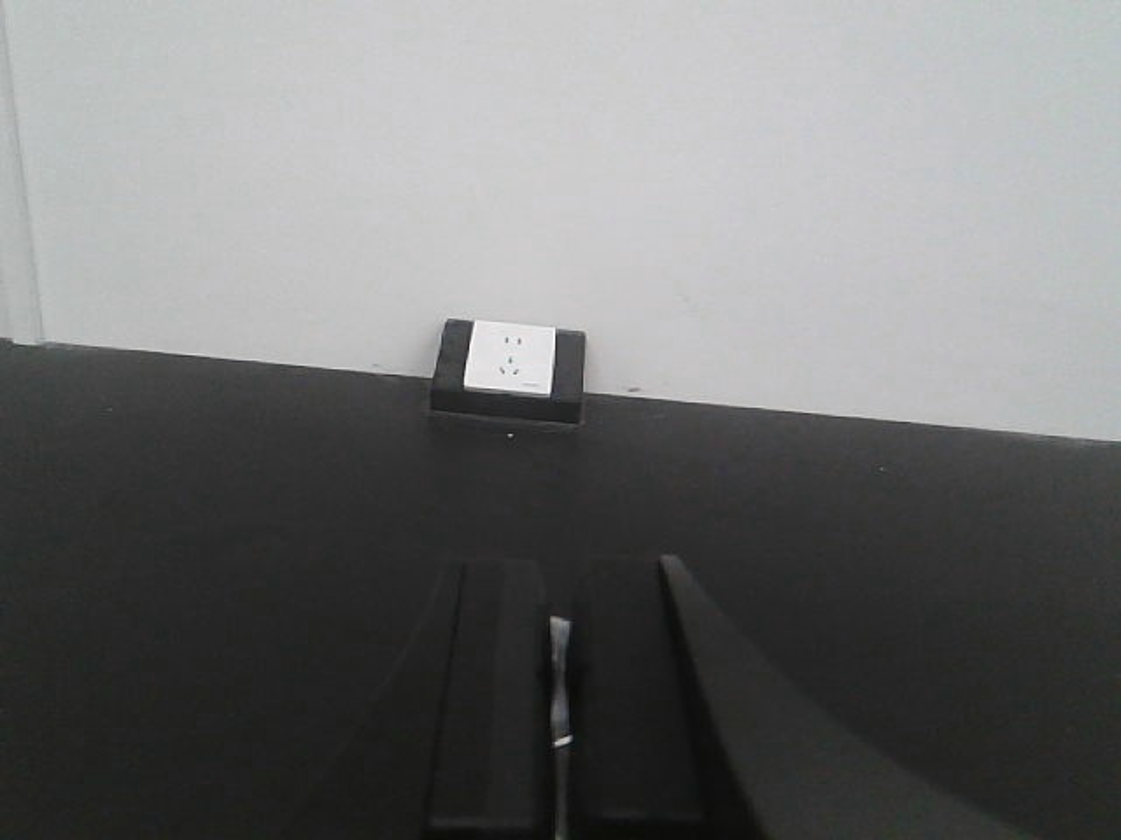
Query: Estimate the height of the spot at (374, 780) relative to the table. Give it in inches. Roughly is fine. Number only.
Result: 11
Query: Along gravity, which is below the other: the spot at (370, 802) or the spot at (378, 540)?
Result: spot at (378, 540)
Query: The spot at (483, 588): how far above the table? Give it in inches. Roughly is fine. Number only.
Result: 11
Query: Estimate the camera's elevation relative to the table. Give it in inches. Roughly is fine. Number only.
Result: 13
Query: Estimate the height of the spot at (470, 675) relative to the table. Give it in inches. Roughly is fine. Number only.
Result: 11
